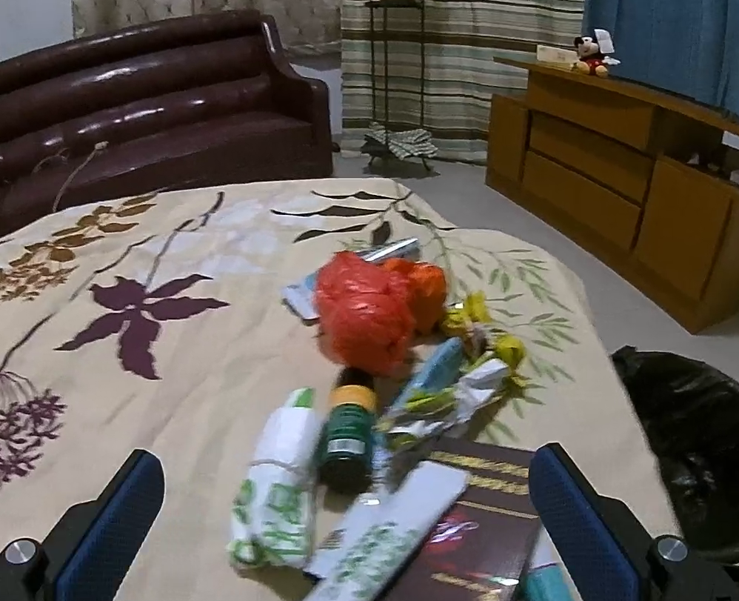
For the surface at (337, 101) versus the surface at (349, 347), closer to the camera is the surface at (349, 347).
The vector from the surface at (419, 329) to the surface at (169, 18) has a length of 8.4 feet.
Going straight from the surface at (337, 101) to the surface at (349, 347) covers 8.9 feet.
